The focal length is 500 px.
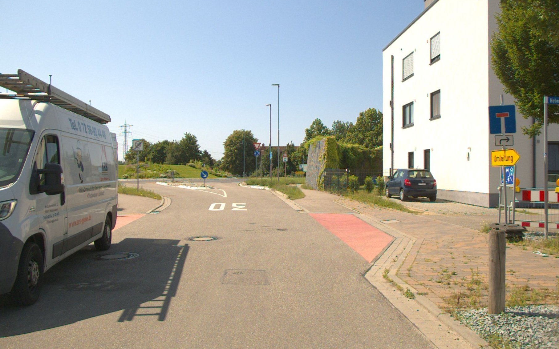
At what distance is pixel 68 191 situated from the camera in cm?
694

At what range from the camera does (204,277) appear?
6.99m

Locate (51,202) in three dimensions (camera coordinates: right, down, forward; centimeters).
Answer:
(-282, 33, 618)

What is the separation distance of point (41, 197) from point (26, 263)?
0.77 meters

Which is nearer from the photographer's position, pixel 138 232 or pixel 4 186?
pixel 4 186

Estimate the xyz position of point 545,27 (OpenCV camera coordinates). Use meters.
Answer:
(2.53, -1.33, 4.70)

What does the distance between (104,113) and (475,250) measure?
7.69 meters

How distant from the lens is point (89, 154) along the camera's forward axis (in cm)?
817

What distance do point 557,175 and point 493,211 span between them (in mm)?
5252

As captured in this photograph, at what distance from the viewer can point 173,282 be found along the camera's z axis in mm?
6629

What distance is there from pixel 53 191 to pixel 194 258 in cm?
303

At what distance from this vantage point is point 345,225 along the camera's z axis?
14.3m

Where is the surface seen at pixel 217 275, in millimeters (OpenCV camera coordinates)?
(-890, 1380, 7138)

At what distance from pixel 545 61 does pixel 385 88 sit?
83.3 ft

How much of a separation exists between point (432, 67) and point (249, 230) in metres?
17.7

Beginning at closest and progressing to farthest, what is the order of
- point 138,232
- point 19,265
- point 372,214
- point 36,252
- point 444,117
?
point 19,265 → point 36,252 → point 138,232 → point 372,214 → point 444,117

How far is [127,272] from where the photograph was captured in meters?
7.23

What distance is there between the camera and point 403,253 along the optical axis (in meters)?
9.58

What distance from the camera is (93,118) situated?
9976mm

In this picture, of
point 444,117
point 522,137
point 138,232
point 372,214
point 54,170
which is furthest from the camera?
point 444,117

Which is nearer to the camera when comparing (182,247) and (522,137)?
(182,247)

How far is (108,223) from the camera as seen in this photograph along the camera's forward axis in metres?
9.82

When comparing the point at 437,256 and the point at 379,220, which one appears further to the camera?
the point at 379,220
